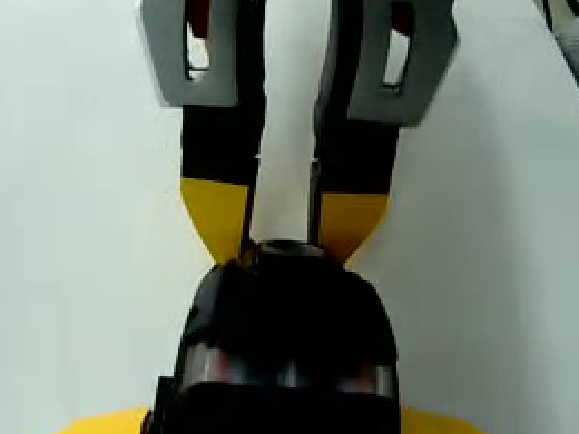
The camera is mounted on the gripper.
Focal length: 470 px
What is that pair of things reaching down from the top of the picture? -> They are the two fingers of a gripper.
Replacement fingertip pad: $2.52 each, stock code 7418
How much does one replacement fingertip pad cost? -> $2.52
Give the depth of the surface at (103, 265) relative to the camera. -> 167 mm.
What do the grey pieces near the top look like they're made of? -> Hard plastic, it seems
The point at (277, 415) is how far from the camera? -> 76 mm.
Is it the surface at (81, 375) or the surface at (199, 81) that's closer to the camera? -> The surface at (199, 81).
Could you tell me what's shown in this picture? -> Two grey and black gripper fingers with yellow tips meet a rounded black object with a shiny band, over a plain white surface.
